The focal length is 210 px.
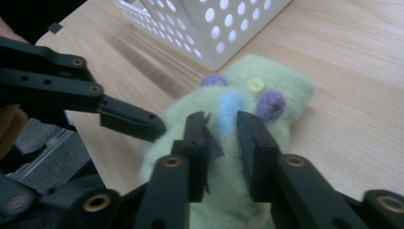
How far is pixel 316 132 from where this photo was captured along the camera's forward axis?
134mm

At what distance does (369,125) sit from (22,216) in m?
0.181

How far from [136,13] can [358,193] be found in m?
0.246

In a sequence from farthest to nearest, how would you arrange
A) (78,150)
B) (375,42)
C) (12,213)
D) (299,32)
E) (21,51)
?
(78,150) > (299,32) > (375,42) > (21,51) > (12,213)

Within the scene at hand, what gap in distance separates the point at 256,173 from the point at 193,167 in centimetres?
2.2

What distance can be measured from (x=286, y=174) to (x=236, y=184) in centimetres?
2.6

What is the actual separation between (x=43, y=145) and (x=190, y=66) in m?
1.454

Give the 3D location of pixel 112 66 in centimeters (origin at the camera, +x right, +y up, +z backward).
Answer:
(-11.3, 6.0, -25.9)

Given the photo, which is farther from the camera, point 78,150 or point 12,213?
point 78,150

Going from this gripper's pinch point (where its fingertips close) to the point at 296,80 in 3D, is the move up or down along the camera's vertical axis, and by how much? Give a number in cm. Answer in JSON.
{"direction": "up", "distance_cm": 2.4}

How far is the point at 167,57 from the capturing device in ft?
0.753

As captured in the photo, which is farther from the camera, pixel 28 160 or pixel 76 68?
pixel 28 160

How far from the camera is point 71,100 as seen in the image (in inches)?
4.60

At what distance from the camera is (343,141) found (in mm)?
125

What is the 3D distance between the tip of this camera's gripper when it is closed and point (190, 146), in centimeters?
4.4

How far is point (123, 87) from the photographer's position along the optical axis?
0.227 meters

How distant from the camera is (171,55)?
22.7cm

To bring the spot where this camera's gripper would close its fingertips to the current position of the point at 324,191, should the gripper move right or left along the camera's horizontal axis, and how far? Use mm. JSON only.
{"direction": "right", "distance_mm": 23}

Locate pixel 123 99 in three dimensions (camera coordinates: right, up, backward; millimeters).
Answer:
(-81, 16, -218)

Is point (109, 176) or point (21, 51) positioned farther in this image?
point (109, 176)

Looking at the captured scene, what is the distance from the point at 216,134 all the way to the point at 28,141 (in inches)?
67.72

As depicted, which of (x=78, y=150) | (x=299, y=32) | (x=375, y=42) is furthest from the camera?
(x=78, y=150)

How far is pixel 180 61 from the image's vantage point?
0.217 m

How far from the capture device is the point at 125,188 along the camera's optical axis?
161 mm

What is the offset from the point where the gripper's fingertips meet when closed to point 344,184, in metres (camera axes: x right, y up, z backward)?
(0.070, -0.032, -0.001)

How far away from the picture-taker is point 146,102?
0.204m

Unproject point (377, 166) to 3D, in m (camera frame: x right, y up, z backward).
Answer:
(0.096, -0.029, -0.113)
